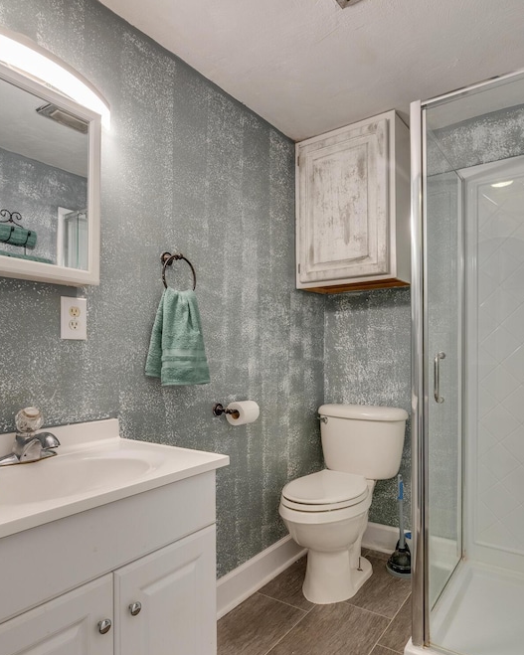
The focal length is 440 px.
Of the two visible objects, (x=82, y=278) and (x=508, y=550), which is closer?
(x=82, y=278)

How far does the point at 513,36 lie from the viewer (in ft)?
5.39

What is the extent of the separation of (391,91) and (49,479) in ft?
6.70

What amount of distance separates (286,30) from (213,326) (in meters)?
1.14

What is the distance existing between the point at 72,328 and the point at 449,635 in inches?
66.9

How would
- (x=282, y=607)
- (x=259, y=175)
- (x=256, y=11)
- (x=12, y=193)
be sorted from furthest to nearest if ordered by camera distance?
(x=259, y=175)
(x=282, y=607)
(x=256, y=11)
(x=12, y=193)

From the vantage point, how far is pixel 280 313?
7.52 ft

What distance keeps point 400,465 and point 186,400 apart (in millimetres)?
1243

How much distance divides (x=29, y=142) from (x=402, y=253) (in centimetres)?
162

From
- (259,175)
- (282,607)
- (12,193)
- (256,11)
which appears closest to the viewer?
(12,193)

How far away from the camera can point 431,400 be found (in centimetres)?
161

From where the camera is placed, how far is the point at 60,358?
1.34 meters

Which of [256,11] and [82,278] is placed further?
[256,11]

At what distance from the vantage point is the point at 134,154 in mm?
1596

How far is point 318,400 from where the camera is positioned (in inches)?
101

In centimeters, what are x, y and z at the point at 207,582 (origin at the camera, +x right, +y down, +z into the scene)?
(-14, 67, 114)

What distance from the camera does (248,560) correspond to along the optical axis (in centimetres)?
197

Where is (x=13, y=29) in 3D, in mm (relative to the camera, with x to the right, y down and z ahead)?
(-695, -834, 1285)

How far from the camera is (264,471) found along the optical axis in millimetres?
2122

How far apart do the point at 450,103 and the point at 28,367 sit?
1.66 m

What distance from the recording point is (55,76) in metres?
1.31

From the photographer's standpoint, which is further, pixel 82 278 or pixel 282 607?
pixel 282 607

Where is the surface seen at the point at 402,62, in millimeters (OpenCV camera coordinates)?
(571, -1076, 1808)
